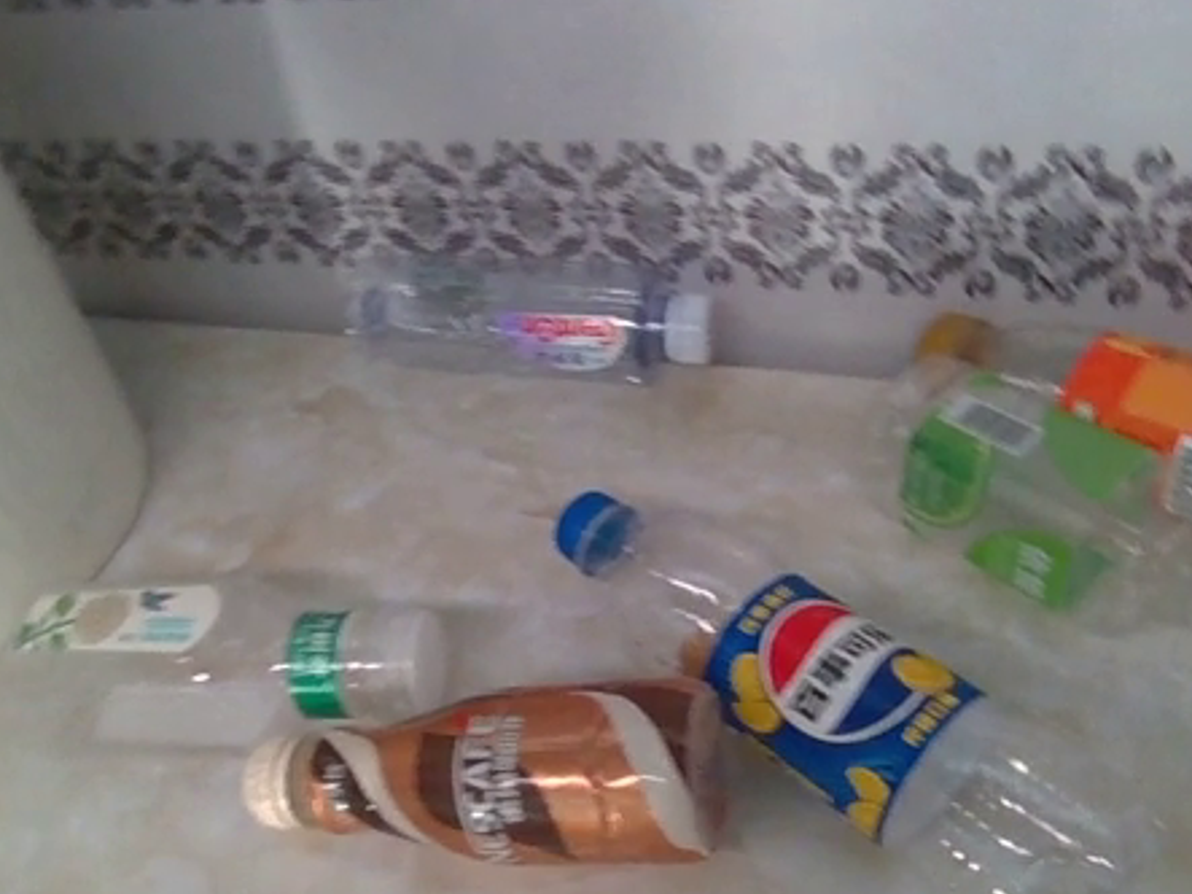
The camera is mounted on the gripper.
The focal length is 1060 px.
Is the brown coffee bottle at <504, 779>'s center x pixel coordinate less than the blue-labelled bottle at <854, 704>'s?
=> yes
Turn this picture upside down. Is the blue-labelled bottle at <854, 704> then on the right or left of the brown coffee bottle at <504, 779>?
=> left
